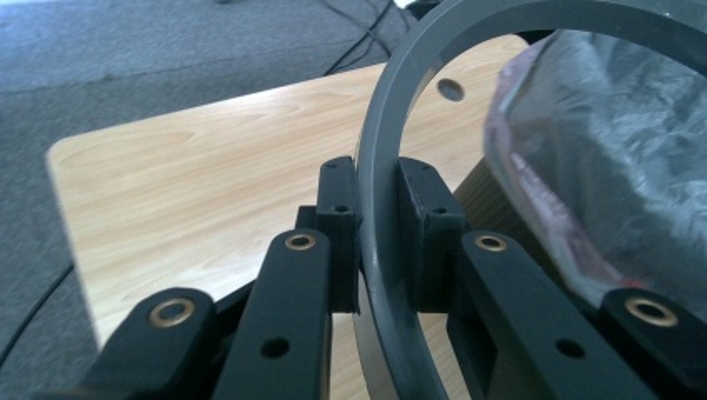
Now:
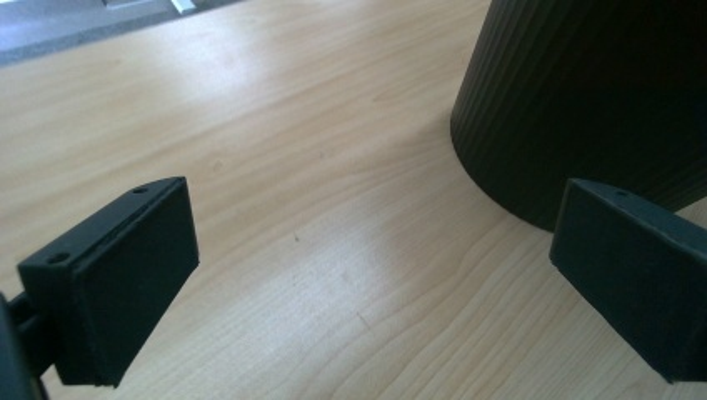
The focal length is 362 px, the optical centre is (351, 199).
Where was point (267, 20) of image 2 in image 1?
[308, 108]
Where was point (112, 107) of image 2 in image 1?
[186, 178]
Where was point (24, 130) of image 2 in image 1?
[123, 190]
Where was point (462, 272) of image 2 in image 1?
hidden
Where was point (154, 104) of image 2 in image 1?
[216, 179]
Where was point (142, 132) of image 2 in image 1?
[207, 204]
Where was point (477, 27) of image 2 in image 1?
[470, 139]
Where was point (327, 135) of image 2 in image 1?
hidden
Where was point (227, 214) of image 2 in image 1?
hidden
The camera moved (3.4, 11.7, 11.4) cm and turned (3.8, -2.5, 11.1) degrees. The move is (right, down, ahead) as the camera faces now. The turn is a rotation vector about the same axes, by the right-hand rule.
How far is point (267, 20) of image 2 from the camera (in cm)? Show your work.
Same point in image 1: (308, 108)
Lens distortion: small
Corrected for the turn = (308, 108) rotated by (-3.8, 2.5, -11.1) degrees = (310, 142)
Parallax in y = 142 − 20 = 122 px
Pixels from centre = 142 − 199 = -57 px
Depth = (focal length × move down − pixels from centre × move ahead) ÷ parallax = (362 × 11.7 − (-57) × 11.4) ÷ 122 = (4235.4 − (-649.8)) ÷ 122 = 4885.2 ÷ 122 = 40.0 cm
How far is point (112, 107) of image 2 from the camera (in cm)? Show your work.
Same point in image 1: (186, 178)
Lens distortion: small
Corrected for the turn = (186, 178) rotated by (-3.8, 2.5, -11.1) degrees = (206, 232)
Parallax in y = 232 − 107 = 125 px
Pixels from centre = 232 − 199 = 33 px
Depth = (focal length × move down − pixels from centre × move ahead) ÷ parallax = (362 × 11.7 − 33 × 11.4) ÷ 125 = (4235.4 − 376.2) ÷ 125 = 3859.2 ÷ 125 = 30.9 cm
